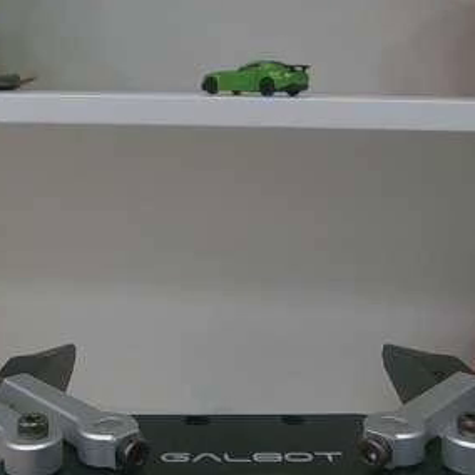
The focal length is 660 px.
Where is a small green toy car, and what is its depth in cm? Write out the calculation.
Location: (256, 77)
Opposite edges: (203, 78), (308, 78)
Apparent size = 308 - 203 = 105 px
Physical size: about 7.8 cm
Distance from the camera = focal length * physical size / apparent size = 660 * 7.8 / 105 = 49.0 cm
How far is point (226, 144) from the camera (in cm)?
65.7
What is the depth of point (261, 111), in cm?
41.1
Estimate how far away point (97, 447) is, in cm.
12.9
